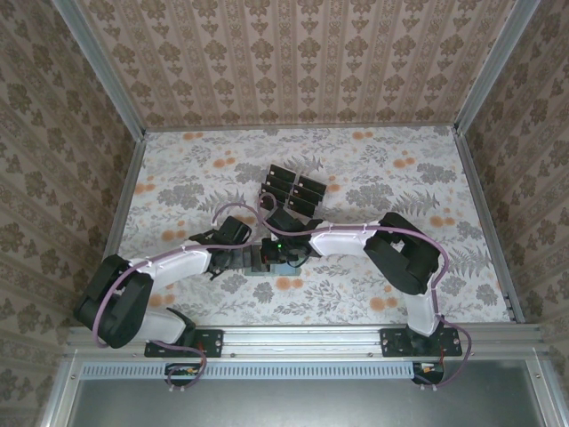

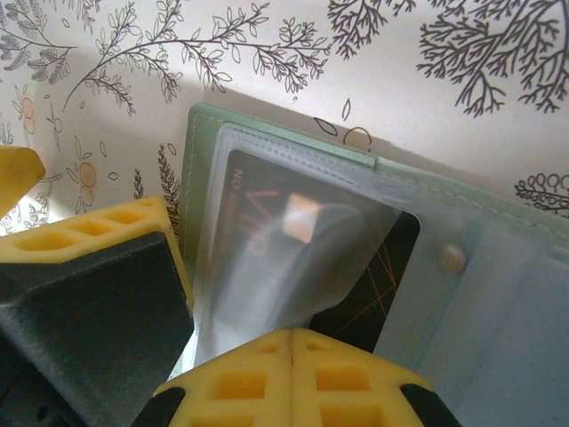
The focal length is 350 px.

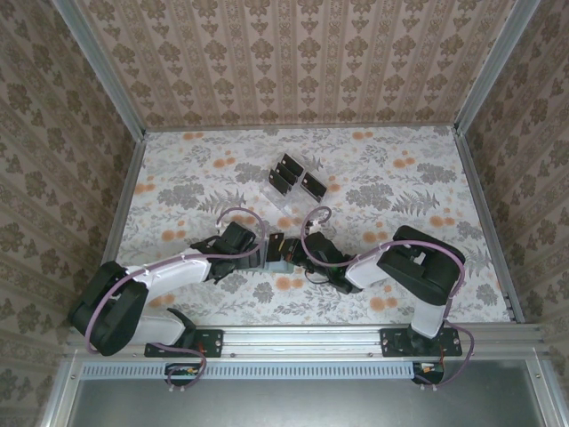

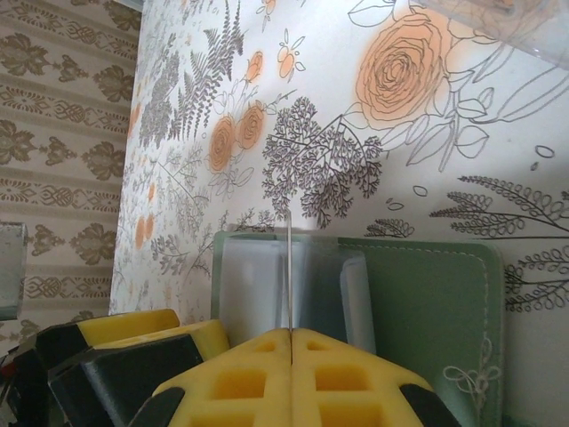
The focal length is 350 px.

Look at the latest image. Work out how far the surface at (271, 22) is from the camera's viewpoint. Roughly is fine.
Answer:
21 cm
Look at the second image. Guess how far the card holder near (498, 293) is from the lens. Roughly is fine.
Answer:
7 cm
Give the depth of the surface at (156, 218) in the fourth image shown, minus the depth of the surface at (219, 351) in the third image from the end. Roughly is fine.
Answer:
23 cm
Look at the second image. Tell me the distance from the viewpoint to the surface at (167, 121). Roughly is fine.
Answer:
12 cm
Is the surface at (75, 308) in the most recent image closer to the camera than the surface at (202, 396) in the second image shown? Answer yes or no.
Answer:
no
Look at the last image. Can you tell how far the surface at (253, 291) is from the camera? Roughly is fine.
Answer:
15 cm
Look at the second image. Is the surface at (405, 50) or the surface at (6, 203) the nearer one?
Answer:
the surface at (405, 50)
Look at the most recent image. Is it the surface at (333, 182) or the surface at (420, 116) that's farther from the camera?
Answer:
the surface at (333, 182)
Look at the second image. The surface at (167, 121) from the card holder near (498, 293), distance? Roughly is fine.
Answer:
11 cm
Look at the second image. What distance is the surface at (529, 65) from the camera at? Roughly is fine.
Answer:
7 cm
